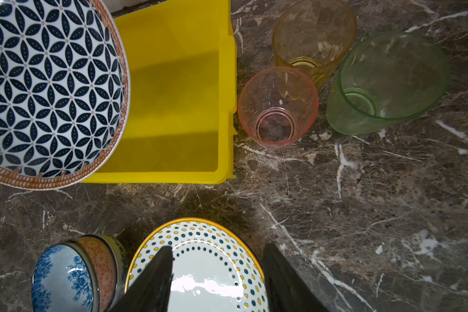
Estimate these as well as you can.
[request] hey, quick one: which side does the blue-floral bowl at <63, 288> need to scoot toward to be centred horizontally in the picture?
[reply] right
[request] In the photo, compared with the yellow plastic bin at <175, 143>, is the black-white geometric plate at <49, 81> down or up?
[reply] up
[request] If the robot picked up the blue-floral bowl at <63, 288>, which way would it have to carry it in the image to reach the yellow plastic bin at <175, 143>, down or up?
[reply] up
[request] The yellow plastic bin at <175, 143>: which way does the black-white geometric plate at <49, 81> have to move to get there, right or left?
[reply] right
